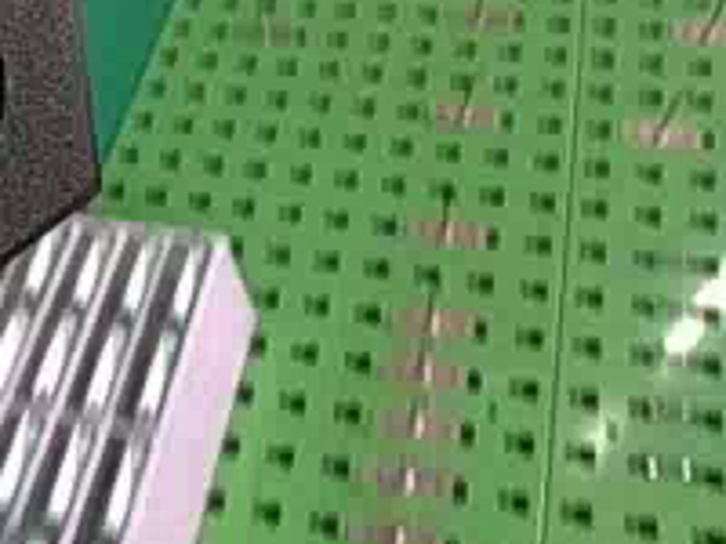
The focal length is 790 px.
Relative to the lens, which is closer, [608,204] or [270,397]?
[270,397]

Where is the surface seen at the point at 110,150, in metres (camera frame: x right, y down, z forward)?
(-0.288, -0.139, 0.865)

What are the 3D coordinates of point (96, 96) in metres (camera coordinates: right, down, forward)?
(-0.290, -0.191, 0.821)

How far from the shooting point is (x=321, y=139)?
2.838 feet

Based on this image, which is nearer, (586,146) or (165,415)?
(165,415)

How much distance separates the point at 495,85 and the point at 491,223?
18.0cm

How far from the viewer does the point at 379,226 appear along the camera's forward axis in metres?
0.805

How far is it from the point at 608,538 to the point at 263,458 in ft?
0.944

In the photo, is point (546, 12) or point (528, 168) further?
point (546, 12)

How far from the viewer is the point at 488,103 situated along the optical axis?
2.851 ft

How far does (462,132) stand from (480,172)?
5.5cm

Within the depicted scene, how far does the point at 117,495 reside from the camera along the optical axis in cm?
51.8

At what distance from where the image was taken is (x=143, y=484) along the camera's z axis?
20.80 inches

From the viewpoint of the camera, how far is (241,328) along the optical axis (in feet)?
2.313

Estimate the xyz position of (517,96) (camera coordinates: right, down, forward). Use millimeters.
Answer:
(165, -192, 872)

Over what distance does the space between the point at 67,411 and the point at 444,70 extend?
22.23 inches

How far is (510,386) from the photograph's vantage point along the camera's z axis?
0.712m

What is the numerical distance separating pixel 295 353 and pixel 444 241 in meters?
0.185

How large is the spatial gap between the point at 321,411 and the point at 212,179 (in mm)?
289

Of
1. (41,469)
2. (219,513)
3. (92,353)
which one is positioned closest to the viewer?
(41,469)

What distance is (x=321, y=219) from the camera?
2.645 ft

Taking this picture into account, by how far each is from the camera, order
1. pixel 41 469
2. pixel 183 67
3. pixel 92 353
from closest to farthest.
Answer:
pixel 41 469, pixel 92 353, pixel 183 67

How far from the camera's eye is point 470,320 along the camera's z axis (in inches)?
29.30
